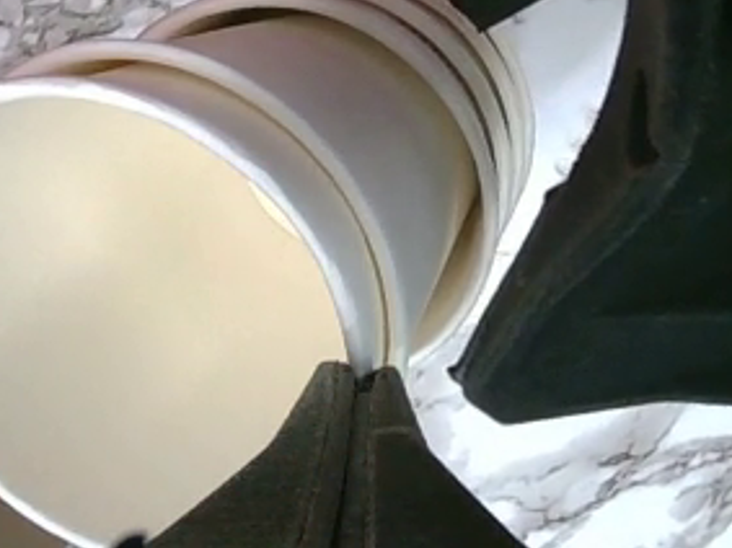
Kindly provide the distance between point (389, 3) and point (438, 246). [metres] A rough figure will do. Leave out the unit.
0.06
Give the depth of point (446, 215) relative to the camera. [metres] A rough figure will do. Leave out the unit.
0.19
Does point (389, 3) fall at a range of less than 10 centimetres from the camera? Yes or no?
no
